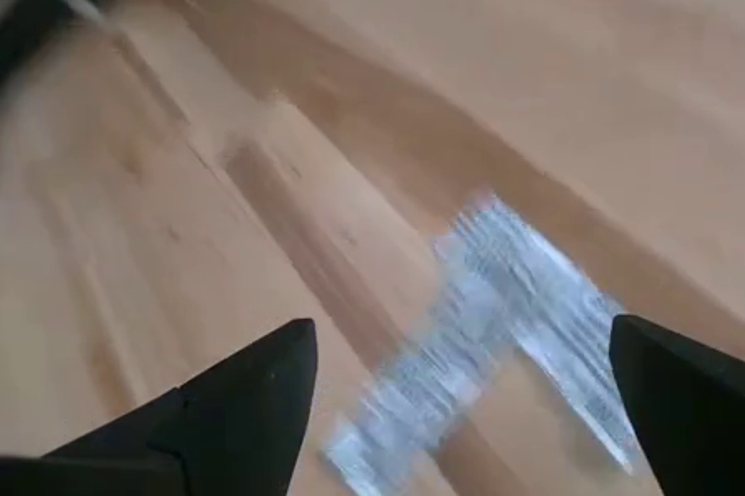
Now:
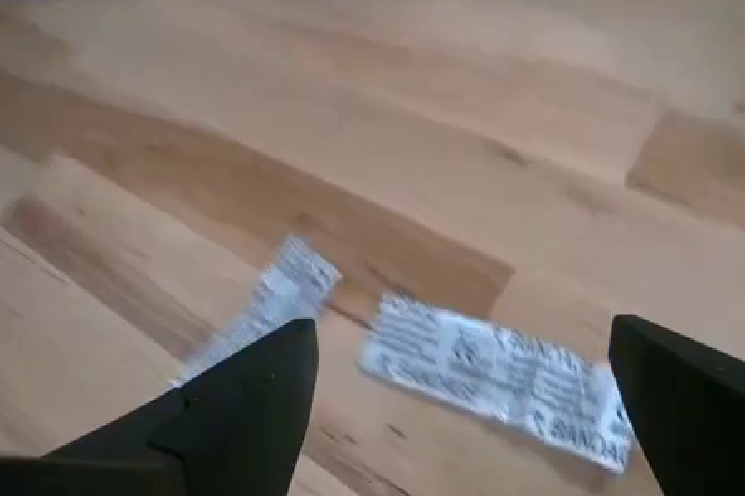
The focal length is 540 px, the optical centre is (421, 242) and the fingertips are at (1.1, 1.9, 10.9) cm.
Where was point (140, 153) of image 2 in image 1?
[360, 106]
